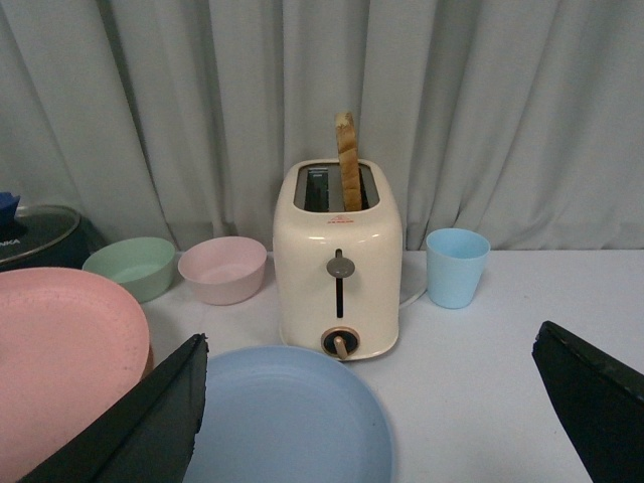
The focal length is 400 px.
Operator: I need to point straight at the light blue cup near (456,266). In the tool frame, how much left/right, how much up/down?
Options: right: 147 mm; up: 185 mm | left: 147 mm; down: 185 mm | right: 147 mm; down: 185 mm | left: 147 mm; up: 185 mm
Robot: right: 147 mm; down: 185 mm
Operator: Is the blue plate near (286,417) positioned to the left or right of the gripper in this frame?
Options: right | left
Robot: left
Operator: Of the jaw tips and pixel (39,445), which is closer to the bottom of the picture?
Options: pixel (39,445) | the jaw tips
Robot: pixel (39,445)
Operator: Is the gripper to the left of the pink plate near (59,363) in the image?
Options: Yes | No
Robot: No
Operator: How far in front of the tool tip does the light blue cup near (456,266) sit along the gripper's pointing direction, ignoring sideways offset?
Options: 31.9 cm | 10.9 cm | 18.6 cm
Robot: 31.9 cm
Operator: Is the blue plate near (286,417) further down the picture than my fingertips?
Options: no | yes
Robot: yes
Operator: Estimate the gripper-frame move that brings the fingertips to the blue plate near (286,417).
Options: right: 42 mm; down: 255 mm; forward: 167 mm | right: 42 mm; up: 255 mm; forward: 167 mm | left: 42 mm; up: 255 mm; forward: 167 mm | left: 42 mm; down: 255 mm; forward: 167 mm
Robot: left: 42 mm; down: 255 mm; forward: 167 mm
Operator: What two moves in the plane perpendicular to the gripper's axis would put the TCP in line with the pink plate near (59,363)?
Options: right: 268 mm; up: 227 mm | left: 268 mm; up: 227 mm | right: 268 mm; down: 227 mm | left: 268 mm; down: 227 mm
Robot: left: 268 mm; down: 227 mm
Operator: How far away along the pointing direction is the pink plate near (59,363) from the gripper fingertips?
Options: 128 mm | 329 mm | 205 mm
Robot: 205 mm
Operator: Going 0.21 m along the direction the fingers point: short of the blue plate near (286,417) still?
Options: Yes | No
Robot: No
